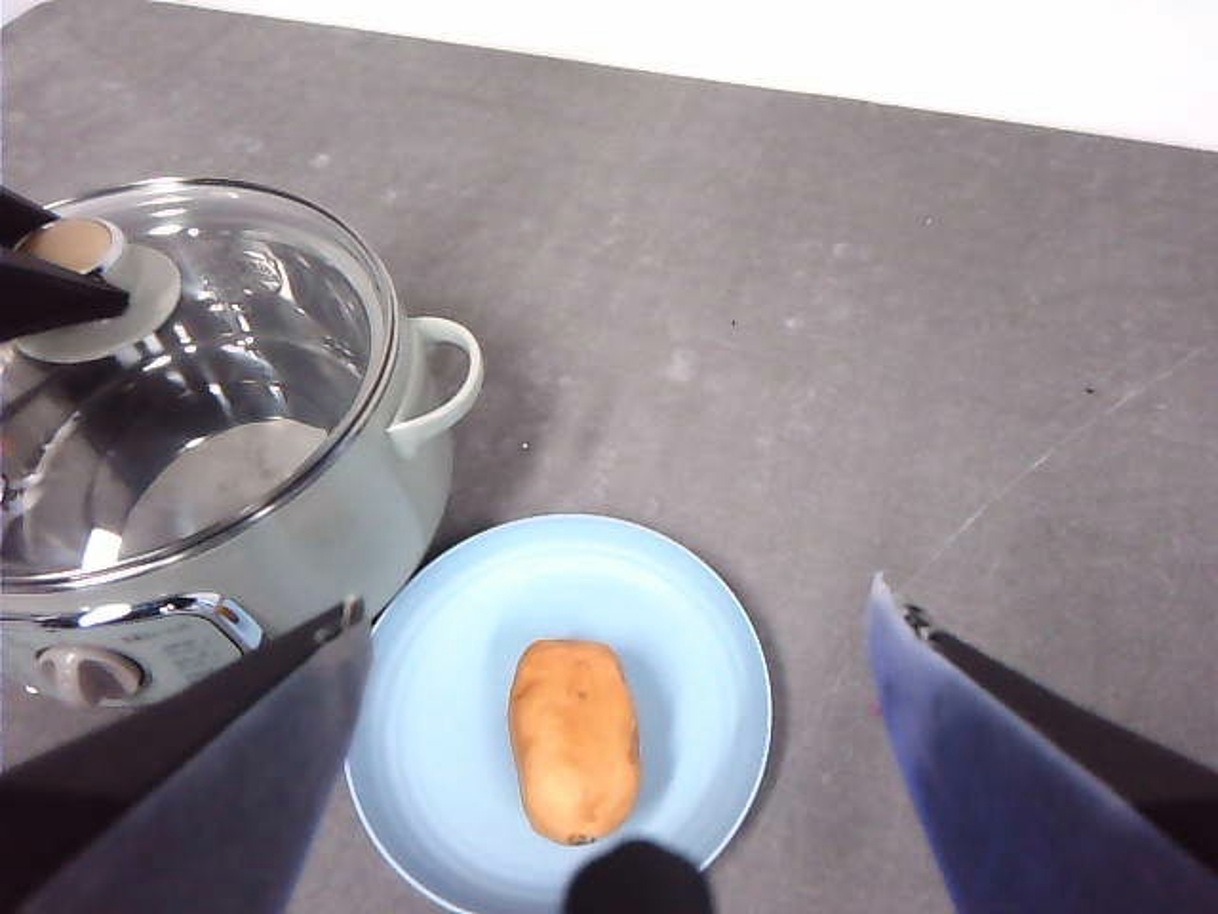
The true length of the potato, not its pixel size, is 8.4cm.
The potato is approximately 5.3cm in width.
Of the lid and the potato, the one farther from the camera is the lid.
